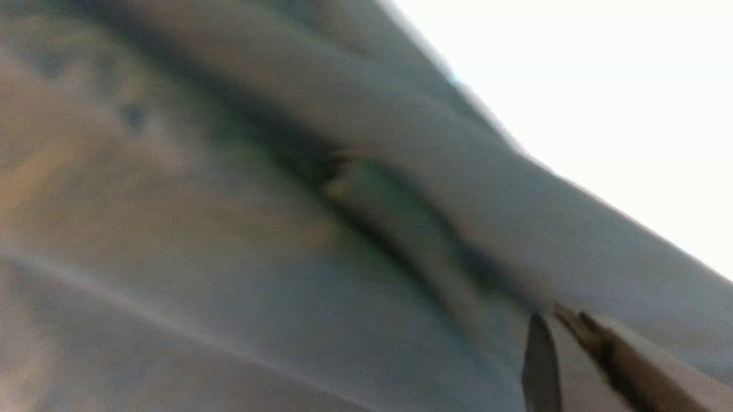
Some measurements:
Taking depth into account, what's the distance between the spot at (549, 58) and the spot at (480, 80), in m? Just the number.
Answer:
0.024
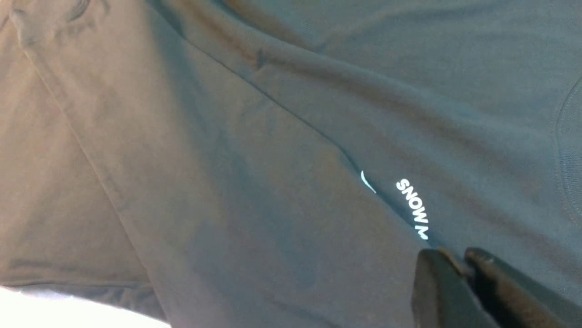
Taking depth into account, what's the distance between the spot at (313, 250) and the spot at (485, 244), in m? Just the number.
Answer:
0.122
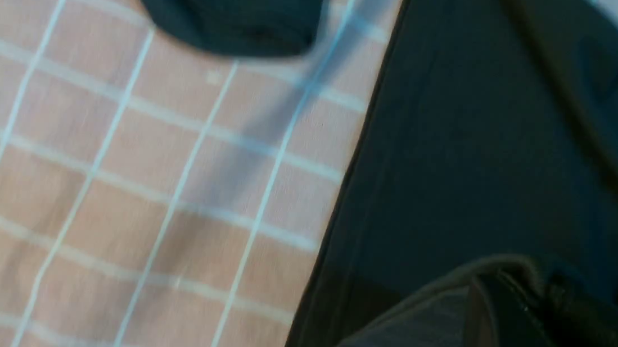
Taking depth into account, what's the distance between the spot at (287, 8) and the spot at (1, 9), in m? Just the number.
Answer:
0.149
